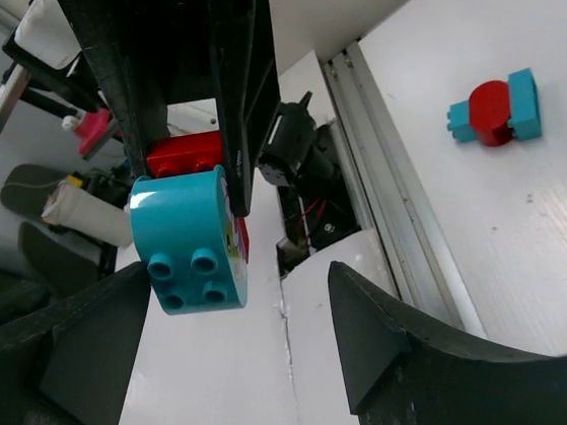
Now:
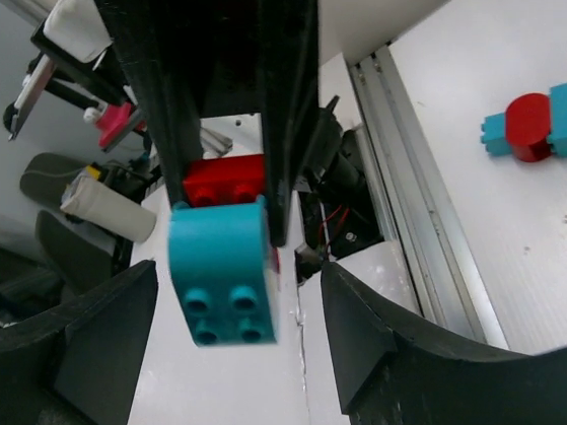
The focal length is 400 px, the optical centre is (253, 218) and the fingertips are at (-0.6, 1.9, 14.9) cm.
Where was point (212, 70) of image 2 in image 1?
[181, 64]
